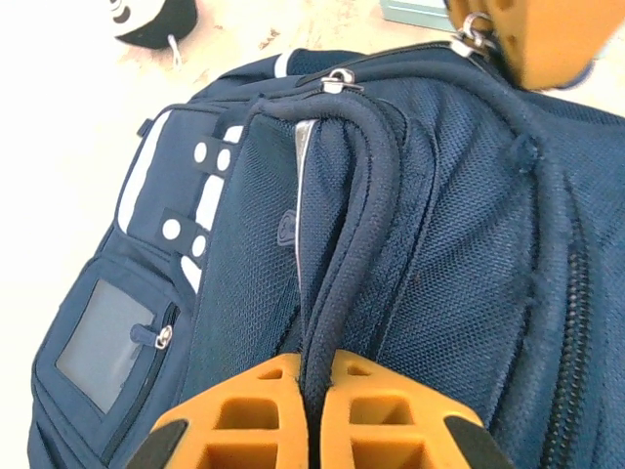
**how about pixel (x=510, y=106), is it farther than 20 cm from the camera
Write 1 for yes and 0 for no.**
0

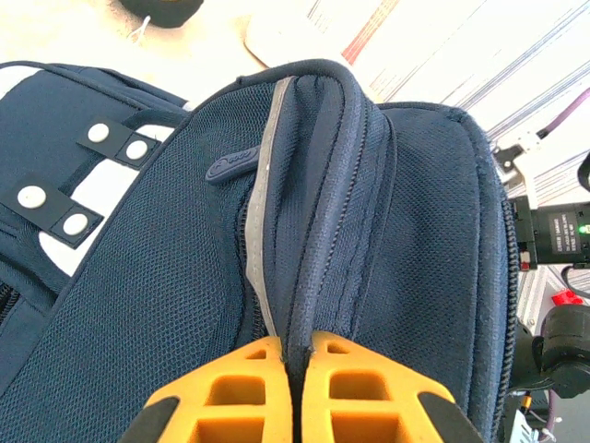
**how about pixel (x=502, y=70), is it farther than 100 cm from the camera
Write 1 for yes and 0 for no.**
0

